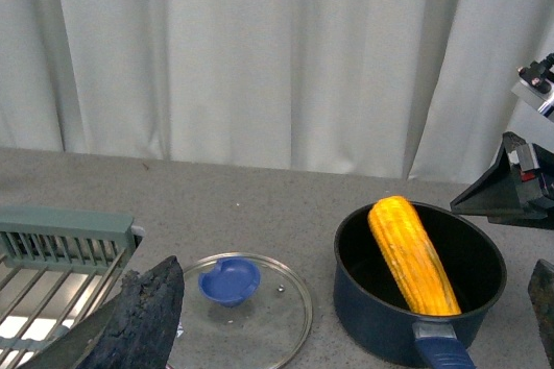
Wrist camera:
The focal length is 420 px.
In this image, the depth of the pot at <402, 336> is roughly 370 millimetres.
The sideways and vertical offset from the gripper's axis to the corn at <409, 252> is 80 millimetres right and 178 millimetres down.
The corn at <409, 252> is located 307 millimetres from the end effector's fingertips.
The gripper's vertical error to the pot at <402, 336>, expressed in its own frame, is 226 millimetres down.
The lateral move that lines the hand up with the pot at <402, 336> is 68 millimetres right.
